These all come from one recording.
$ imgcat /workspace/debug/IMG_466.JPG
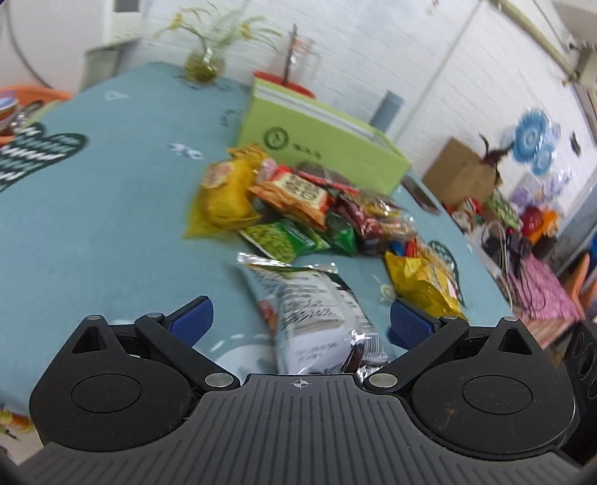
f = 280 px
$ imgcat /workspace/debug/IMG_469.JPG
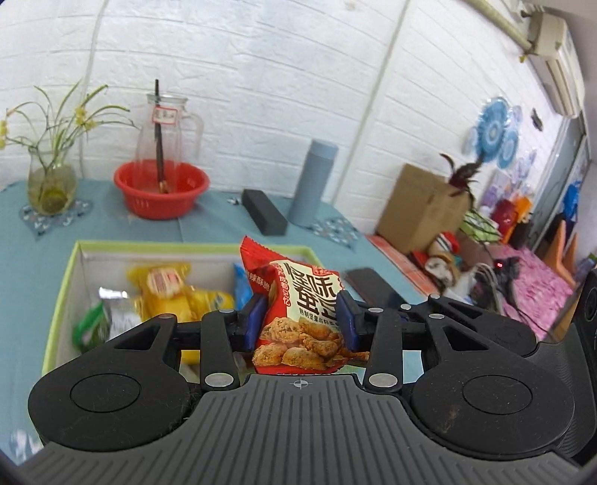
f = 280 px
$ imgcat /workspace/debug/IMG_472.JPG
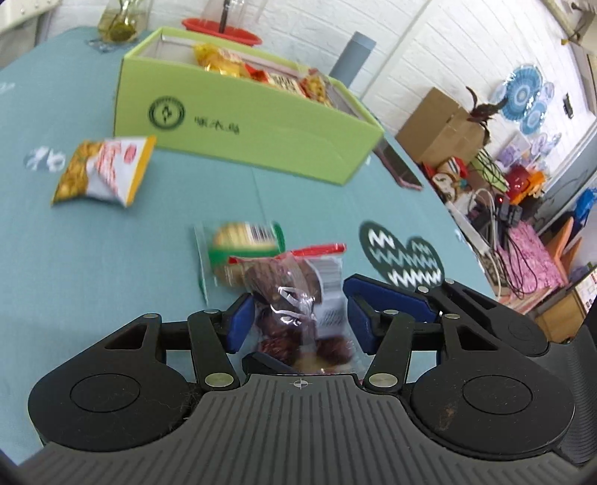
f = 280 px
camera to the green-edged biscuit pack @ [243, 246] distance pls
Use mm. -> 191 mm
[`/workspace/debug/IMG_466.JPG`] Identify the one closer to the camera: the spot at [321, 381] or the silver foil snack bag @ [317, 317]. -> The spot at [321, 381]
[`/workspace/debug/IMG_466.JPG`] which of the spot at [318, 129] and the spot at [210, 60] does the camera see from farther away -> The spot at [210, 60]
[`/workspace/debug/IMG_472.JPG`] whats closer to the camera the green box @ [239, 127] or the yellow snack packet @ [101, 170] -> The yellow snack packet
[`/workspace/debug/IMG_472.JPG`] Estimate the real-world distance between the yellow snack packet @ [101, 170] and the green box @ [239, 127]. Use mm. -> 137 mm
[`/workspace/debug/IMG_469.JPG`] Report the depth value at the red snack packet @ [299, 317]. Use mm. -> 134 mm
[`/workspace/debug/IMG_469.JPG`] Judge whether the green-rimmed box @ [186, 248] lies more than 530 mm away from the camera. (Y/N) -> N
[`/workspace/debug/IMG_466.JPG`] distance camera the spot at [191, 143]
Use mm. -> 357 mm
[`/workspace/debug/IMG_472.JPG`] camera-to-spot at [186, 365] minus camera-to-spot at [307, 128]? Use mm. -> -132 mm
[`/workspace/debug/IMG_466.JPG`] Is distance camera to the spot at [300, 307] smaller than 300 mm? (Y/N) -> Y
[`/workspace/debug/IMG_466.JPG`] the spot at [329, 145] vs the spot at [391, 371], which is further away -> The spot at [329, 145]
